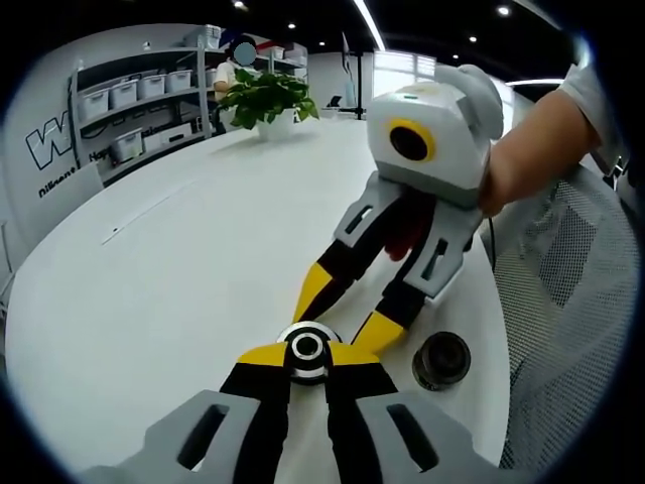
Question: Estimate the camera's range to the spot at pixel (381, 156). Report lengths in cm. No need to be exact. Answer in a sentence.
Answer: The spot at pixel (381, 156) is at a depth of 12cm.

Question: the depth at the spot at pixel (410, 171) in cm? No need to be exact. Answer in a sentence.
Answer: The depth of the spot at pixel (410, 171) is 12cm.

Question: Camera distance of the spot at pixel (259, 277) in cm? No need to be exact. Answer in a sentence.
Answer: From the viewpoint of this photo, the spot at pixel (259, 277) is 19cm away.

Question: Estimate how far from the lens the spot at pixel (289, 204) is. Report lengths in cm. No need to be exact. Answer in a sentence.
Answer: The distance from the camera to the spot at pixel (289, 204) is 31cm.

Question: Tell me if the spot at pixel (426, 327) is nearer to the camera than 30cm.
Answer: yes

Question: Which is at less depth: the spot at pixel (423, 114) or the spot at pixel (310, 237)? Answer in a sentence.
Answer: Comparing the spot at pixel (423, 114) and the spot at pixel (310, 237), the smaller distance from the camera belongs to the spot at pixel (423, 114).

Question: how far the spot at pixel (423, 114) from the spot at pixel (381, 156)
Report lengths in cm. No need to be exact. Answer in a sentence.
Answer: The Euclidean distance from the spot at pixel (423, 114) to the spot at pixel (381, 156) measures 5cm.

